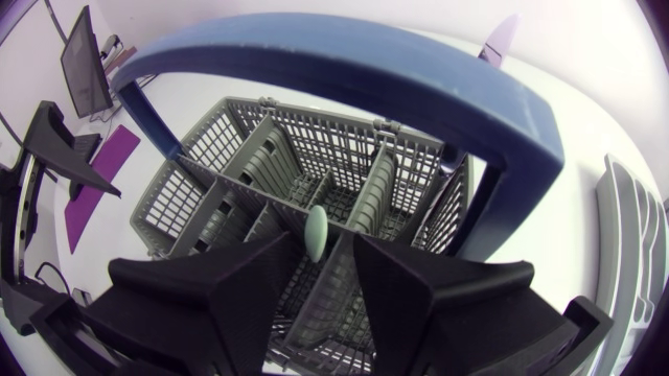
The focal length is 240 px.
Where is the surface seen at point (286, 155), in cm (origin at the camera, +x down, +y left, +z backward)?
(-2.0, 3.6, -22.6)

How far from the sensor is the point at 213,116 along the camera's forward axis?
20.4cm

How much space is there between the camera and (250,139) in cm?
18.3

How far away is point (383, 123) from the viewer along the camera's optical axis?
15.2cm

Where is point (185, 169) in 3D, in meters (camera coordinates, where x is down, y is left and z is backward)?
(-0.006, 0.124, -0.186)

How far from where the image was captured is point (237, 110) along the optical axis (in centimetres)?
21.2

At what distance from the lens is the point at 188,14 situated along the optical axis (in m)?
0.79

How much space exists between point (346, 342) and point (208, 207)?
6.20 inches

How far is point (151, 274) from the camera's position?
35 mm

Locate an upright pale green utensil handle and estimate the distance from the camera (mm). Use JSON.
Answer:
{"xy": [316, 232], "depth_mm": 101}

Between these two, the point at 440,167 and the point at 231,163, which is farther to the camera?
the point at 231,163

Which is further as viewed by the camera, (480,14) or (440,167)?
(480,14)

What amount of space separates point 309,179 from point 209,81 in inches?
17.00

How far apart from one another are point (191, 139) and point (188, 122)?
0.28 m

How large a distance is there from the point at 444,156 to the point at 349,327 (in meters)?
0.16

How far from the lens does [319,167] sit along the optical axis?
0.23 meters

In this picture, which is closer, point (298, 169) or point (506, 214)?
point (506, 214)

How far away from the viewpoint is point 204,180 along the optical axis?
186 mm
